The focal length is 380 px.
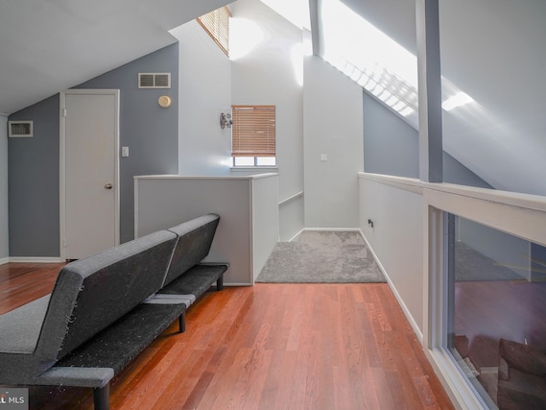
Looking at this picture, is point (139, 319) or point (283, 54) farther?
point (283, 54)

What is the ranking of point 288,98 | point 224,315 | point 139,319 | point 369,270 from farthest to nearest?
point 288,98 > point 369,270 > point 224,315 > point 139,319

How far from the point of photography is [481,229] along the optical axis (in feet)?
4.97

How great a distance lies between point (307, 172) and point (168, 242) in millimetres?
4573

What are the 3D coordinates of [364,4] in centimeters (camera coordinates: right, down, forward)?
(87, -191, 365)

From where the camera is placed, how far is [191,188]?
3.48 m

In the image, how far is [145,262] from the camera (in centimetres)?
192

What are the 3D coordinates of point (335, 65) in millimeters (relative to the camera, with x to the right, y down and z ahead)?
(1031, -2304, 6364)

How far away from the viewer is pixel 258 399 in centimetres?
170

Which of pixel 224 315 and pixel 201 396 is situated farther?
pixel 224 315

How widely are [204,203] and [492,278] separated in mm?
2407

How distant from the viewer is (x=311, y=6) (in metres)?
4.72

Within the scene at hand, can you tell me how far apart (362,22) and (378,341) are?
136 inches

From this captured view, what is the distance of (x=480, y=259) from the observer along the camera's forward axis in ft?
5.56

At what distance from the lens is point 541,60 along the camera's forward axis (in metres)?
2.26

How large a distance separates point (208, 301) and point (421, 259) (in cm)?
169

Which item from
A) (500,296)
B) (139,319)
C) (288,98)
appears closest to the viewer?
(500,296)

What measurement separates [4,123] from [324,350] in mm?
4350

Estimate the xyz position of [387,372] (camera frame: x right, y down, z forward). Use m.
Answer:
(0.57, 0.84, 1.94)

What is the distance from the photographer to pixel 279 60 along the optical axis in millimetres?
7095

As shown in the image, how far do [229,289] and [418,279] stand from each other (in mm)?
1707

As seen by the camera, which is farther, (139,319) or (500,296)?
(139,319)

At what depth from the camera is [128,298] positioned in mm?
1922
